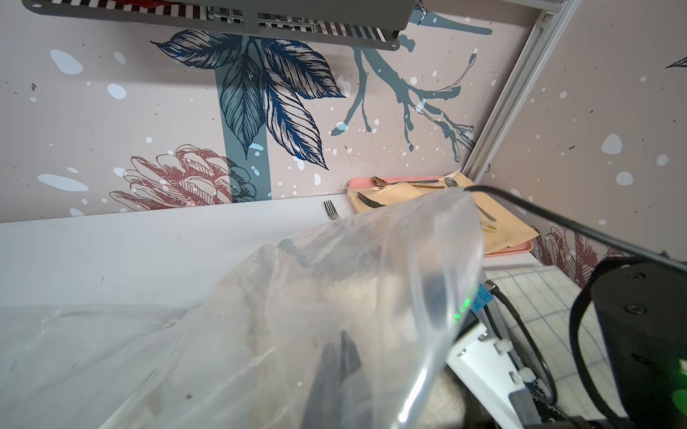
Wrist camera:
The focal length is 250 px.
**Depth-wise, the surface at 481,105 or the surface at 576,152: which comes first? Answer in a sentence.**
That's the surface at 576,152.

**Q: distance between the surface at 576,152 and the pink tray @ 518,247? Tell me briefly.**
roughly 21.2 centimetres

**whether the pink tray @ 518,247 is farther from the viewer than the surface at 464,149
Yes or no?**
no

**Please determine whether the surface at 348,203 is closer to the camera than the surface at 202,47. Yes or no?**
no

